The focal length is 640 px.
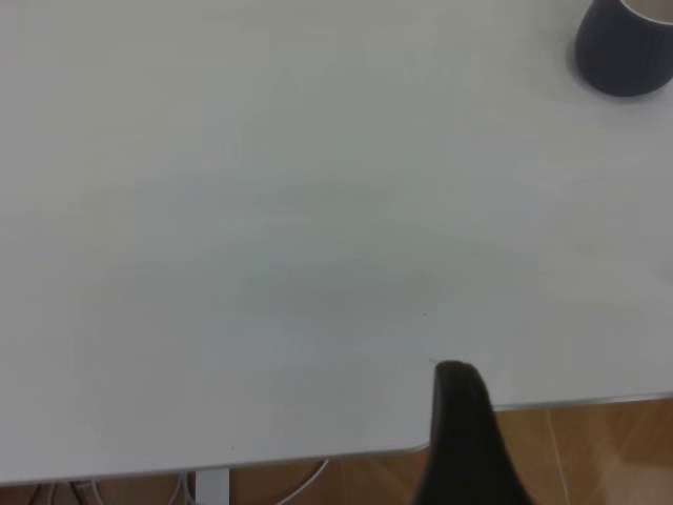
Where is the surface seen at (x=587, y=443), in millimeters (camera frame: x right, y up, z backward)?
(526, -396, -1404)

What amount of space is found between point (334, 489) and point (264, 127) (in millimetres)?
1016

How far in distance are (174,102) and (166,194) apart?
0.084m

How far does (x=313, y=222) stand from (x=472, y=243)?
116 millimetres

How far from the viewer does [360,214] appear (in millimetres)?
473

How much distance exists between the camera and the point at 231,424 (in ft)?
1.341

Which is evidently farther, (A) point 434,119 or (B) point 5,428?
(A) point 434,119

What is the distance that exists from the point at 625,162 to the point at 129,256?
0.374 m

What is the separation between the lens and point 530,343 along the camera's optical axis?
43.3 cm

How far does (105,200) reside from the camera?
18.74 inches

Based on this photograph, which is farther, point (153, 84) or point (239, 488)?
point (239, 488)

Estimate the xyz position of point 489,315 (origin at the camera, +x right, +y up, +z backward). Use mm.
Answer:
(100, -38, -441)

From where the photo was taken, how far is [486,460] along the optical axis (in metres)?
0.091

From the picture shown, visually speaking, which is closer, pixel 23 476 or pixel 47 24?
pixel 23 476

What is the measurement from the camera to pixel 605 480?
4.505 ft

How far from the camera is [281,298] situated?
445mm

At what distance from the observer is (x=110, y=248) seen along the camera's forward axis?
0.459 meters
